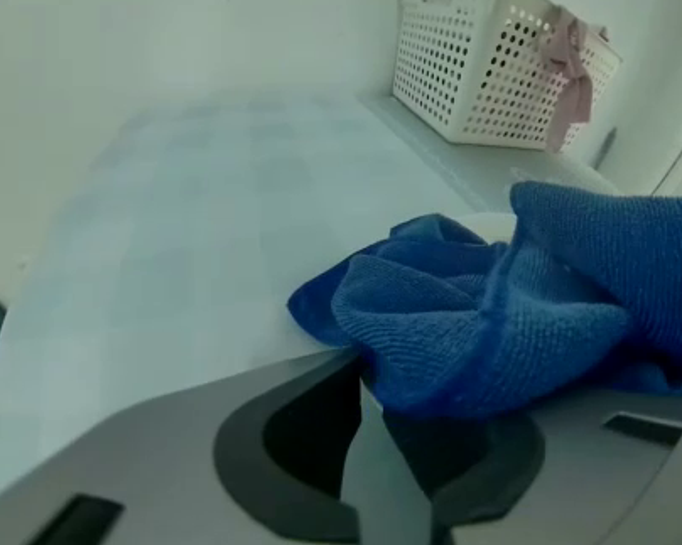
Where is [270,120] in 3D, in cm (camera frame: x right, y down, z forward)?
(-10.4, -20.8, 31.3)

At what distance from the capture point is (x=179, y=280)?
0.169 metres

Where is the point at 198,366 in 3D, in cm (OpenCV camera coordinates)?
(-8.1, 5.6, 13.9)

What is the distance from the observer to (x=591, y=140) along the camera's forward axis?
18.13 inches

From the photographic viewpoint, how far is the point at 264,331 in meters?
0.153

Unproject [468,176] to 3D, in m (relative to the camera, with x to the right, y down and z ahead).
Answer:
(0.150, -0.110, 0.260)

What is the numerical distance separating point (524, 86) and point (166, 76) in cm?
56.2

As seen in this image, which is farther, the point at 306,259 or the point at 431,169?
the point at 431,169

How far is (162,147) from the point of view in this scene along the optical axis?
0.267 m

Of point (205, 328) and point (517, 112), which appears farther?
point (517, 112)

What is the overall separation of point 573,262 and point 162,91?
0.560 meters

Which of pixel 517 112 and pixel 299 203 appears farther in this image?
pixel 517 112

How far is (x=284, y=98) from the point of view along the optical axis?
0.365 m

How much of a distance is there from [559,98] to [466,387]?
1.346 ft

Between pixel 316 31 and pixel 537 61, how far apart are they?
13.80 inches

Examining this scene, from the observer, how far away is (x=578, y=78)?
7.19 inches

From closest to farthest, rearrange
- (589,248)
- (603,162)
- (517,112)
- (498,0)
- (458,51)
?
(589,248)
(498,0)
(458,51)
(517,112)
(603,162)

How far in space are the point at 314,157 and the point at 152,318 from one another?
8.42 inches

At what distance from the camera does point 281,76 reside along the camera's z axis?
36.3 cm

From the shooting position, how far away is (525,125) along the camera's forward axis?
285mm

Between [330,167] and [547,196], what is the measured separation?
0.713ft

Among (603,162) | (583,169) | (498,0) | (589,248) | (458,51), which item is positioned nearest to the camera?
(589,248)

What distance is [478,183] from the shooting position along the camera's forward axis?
25.2 centimetres
